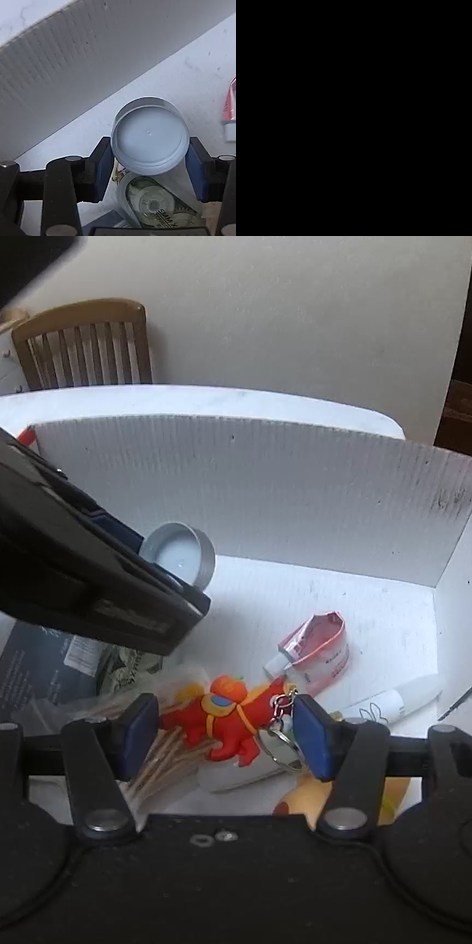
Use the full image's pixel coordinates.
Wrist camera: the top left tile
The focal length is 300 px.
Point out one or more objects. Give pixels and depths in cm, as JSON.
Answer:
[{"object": "tube", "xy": [231, 110], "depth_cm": 19.4}, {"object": "candle", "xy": [149, 141], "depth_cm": 14.7}, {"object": "box", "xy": [113, 14], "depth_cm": 15.6}, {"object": "tape", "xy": [157, 206], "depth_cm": 18.5}]

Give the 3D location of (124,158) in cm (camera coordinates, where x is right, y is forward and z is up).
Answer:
(0.3, 14.5, -2.0)

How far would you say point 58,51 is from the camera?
15.3cm

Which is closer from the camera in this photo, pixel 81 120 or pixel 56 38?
pixel 56 38

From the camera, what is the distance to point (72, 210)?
7.6cm

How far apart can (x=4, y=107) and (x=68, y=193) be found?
9.6 cm

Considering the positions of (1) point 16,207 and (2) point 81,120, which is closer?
(1) point 16,207

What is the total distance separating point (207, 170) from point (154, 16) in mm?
110

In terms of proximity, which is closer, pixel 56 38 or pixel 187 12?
pixel 56 38

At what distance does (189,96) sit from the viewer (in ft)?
0.729

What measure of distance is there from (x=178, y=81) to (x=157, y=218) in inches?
4.15

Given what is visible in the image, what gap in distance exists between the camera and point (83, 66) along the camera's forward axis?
177 mm

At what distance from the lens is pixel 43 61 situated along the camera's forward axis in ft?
0.499

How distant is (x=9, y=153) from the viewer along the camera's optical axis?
0.203 meters

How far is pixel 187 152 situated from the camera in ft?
0.457

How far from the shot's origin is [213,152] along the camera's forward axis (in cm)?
20.6

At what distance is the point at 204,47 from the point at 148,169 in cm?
13.5

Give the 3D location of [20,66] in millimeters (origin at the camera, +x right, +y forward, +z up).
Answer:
(-50, 144, 25)
